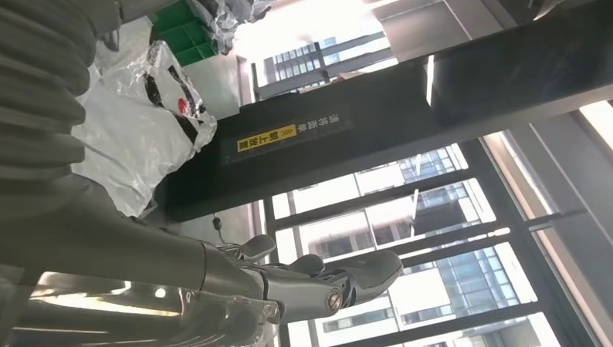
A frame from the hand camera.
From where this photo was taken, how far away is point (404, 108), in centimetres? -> 44.8 cm
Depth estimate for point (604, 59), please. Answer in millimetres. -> 414 mm
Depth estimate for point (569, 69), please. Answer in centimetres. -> 42.0 cm
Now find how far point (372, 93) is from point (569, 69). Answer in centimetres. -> 25.1 cm
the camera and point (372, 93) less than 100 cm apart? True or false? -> true
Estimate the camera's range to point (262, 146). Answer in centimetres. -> 47.4 cm
